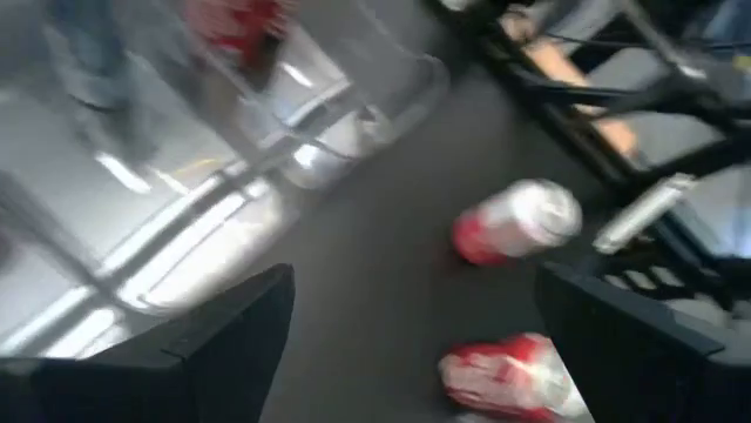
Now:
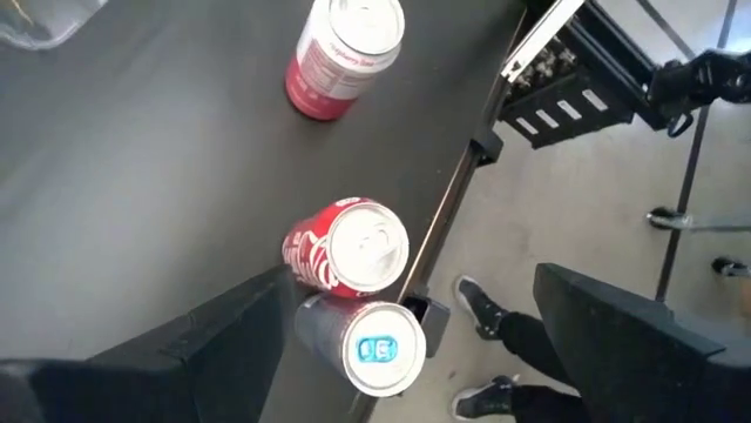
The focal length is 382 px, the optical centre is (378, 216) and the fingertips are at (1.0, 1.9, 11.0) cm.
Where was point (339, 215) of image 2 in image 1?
[538, 349]
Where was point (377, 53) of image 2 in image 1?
[562, 235]
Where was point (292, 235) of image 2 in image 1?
[465, 356]
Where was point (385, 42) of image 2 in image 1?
[568, 230]
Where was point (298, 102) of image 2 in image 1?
[464, 250]
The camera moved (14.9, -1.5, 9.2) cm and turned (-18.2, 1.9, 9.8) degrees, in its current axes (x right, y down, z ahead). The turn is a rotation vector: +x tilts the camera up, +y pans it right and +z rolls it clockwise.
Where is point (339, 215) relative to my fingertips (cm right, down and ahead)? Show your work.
Match in image 1: (538, 349)
Lens distortion: small
Without the rotation = (538, 349) rotated by (18.2, -1.9, -9.8) degrees = (525, 196)
Parallax in x = 525 - 339 = 186 px
Pixels from centre = 525 - 378 = 147 px
Depth = (focal length * move right - pixels from centre * move ahead) / parallax = (382 * 14.9 - 147 * 9.2) / 186 = (5691.8 - 1352.4) / 186 = 4339.4 / 186 = 23.3 cm
Right of the camera = (x - centre x) * depth / focal length = (339 - 378) * 23.3 / 382 = -2.4 cm
Down from the camera = (y - centre y) * depth / focal length = (215 - 216) * 23.3 / 382 = -0.1 cm
Offset = (right, down, depth) - fingertips = (-2.4, -0.1, 23.3) - (1.0, 1.9, 11.0) = (-3.4, -2.0, 12.3) cm
Is that point where the fingertips would close? no
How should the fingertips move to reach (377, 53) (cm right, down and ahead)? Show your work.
Match in image 1: (562, 235)
Lens distortion: small
Without the rotation = (562, 235) rotated by (18.2, -1.9, -9.8) degrees = (545, 80)
Parallax in x = 545 - 377 = 168 px
Pixels from centre = 545 - 378 = 167 px
Depth = (focal length * move right - pixels from centre * move ahead) / parallax = (382 * 14.9 - 167 * 9.2) / 168 = (5691.8 - 1536.4) / 168 = 4155.4 / 168 = 24.7 cm
Right of the camera = (x - centre x) * depth / focal length = (377 - 378) * 24.7 / 382 = -0.1 cm
Down from the camera = (y - centre y) * depth / focal length = (53 - 216) * 24.7 / 382 = -10.5 cm
Offset = (right, down, depth) - fingertips = (-0.1, -10.5, 24.7) - (1.0, 1.9, 11.0) = (-1.1, -12.4, 13.7) cm
Is that point where the fingertips would close? no
